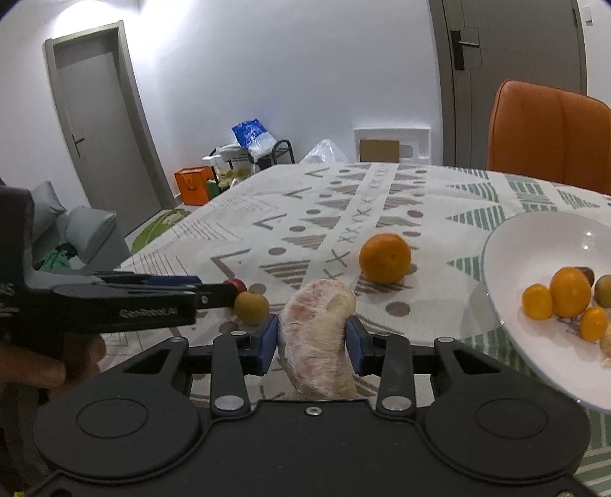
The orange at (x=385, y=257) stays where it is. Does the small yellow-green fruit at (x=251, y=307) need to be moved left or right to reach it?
right

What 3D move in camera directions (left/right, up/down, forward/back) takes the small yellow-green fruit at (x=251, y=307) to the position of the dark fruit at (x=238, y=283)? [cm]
left 1.6 centimeters, up 1.6 centimeters, forward 2.3 centimeters

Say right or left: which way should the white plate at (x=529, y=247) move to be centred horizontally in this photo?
left

